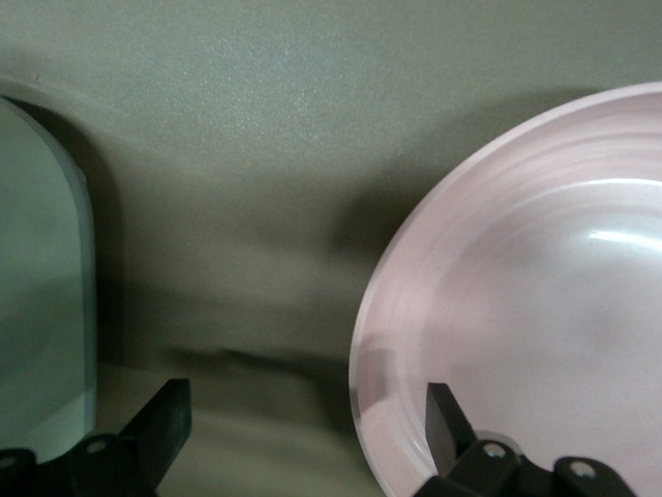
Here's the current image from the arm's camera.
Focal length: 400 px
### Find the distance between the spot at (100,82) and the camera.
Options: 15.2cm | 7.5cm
15.2cm

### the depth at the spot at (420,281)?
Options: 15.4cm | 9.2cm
15.4cm

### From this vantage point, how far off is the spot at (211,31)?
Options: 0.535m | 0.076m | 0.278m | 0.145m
0.145m

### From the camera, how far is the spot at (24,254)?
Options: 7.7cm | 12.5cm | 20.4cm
12.5cm

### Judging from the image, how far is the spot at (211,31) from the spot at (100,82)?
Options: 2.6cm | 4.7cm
4.7cm

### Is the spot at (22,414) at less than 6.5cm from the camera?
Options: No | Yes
No

